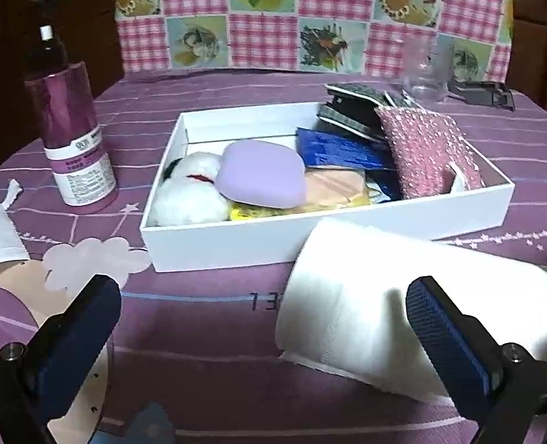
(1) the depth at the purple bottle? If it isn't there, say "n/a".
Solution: 242mm
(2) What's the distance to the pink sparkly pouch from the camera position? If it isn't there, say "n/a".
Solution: 249mm
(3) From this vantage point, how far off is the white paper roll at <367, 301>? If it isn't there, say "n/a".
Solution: 135mm
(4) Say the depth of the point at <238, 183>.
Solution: 228mm
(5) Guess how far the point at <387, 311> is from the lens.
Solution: 131mm
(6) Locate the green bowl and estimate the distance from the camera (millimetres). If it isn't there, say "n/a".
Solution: n/a
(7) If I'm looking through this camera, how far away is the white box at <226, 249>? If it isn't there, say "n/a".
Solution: 216mm
